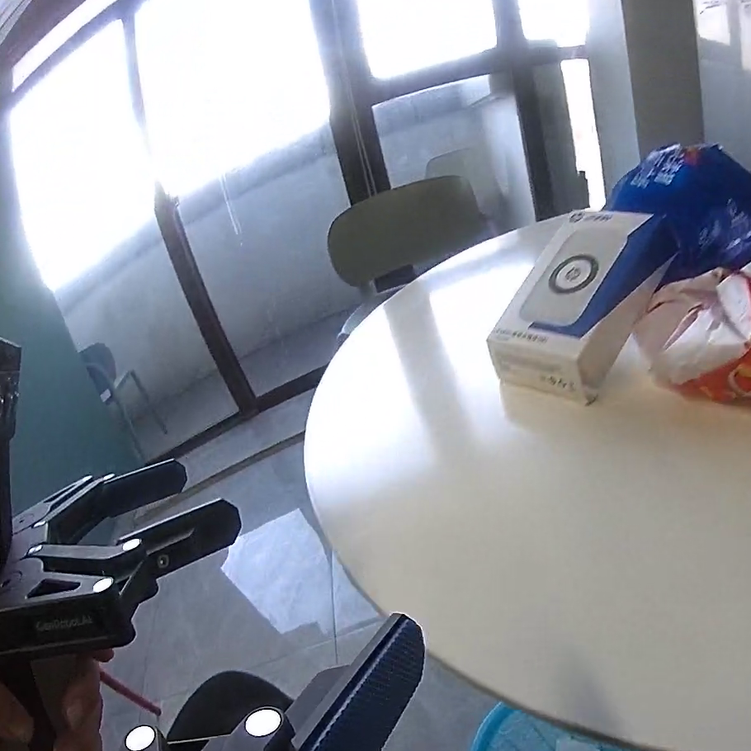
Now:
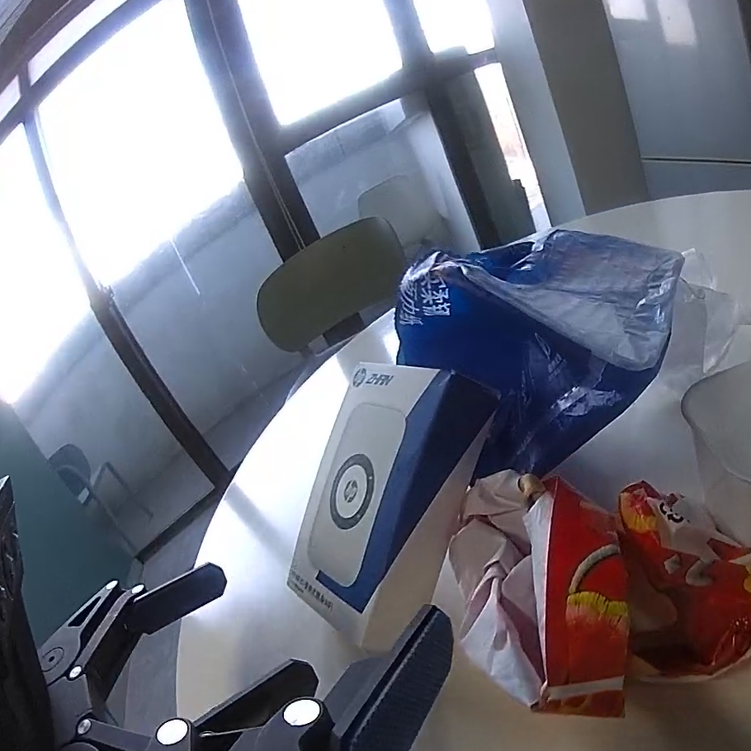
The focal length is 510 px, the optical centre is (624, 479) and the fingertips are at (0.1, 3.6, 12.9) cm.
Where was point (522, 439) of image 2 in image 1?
[701, 264]
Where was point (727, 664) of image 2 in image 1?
out of view
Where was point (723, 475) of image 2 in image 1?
out of view
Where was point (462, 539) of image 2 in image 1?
[649, 319]
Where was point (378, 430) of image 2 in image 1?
[600, 242]
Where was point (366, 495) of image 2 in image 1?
[590, 275]
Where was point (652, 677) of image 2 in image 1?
out of view
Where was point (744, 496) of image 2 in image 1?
out of view
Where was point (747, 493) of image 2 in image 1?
out of view
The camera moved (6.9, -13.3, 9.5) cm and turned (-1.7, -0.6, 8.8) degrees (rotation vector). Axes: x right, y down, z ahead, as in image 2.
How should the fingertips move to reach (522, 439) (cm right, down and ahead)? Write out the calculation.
In image 1: (701, 264)
Lens distortion: too large to triangulate
Depth by eye ≈ 19.3 cm
Right of the camera = (x − centre x) × depth ÷ focal length = (522 − 624) × 19.3 ÷ 510 = -3.9 cm
Down from the camera = (y − centre y) × depth ÷ focal length = (439 − 479) × 19.3 ÷ 510 = -1.5 cm
Offset = (right, down, depth) − fingertips = (-3.9, -1.5, 19.3) − (0.1, 3.6, 12.9) = (-4.0, -5.1, 6.4) cm
Is that point where the fingertips would close? no
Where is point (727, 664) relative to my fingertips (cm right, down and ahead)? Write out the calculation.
In image 1: out of view, so can't triangulate
Depth by eye ≈ 15.6 cm
Right of the camera ≈ 3.4 cm
Down from the camera ≈ 6.0 cm
Offset = (right, down, depth) − fingertips = (3.4, 6.0, 15.6) − (0.1, 3.6, 12.9) = (3.3, 2.4, 2.7) cm
Is that point where the fingertips would close? no
